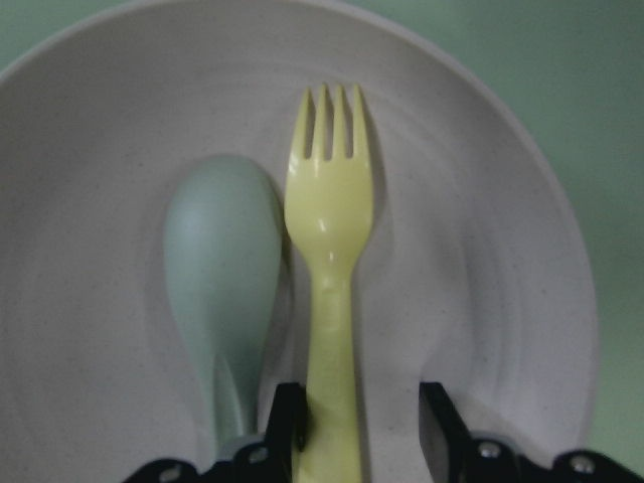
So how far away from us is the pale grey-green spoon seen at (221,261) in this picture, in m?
0.141m
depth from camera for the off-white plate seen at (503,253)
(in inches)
5.9in
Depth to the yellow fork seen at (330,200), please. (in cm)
14.3cm
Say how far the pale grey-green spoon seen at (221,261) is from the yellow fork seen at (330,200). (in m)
0.038m
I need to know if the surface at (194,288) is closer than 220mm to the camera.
yes
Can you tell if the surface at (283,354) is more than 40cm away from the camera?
no
